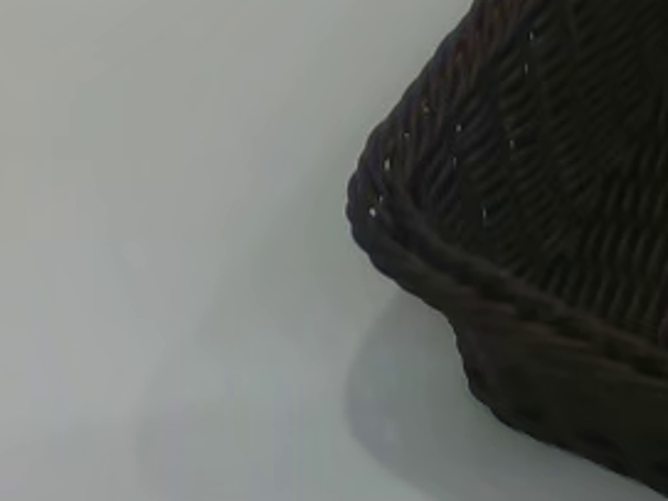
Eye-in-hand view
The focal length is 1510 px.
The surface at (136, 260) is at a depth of 541 mm.
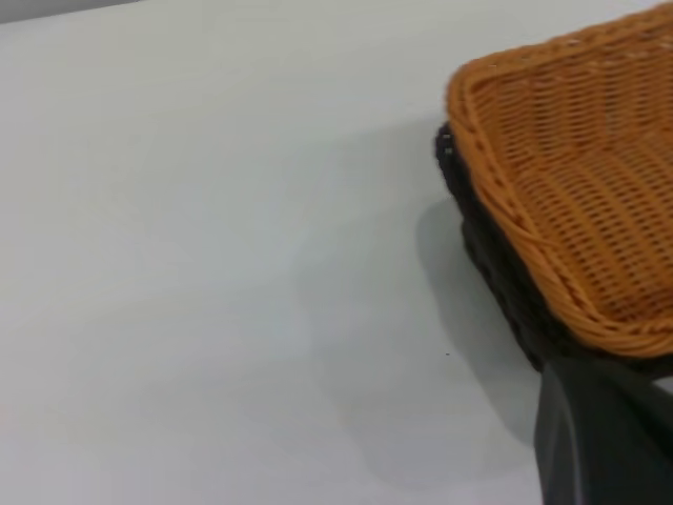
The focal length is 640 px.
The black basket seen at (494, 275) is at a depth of 438 mm.
